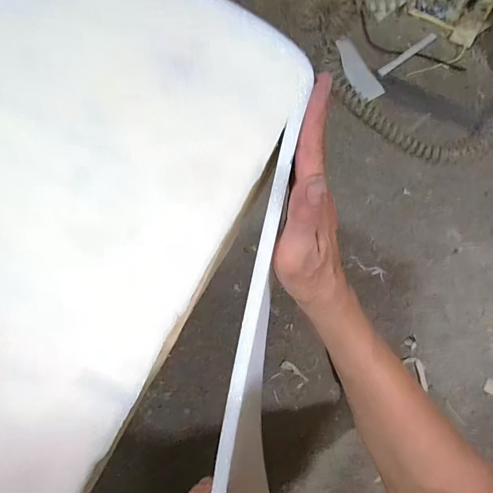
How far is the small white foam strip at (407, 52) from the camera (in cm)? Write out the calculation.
Opposite edges: (378, 74), (436, 34)
Physical size ≈ 20.8 cm
Size in the image = √((436 - 378)² + (74 - 34)²) = 70 px
Focal length ≈ 360 px
Distance = focal length · physical size / size in the image = 360 · 20.8 / 70 = 107.0 cm
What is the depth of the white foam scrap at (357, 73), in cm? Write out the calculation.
Opposite edges: (335, 41), (375, 98)
Physical size ≈ 20.6 cm
Size in the image = √((375 - 335)² + (98 - 41)²) = 70 px
Distance = focal length · physical size / size in the image = 360 · 20.6 / 70 = 105.9 cm
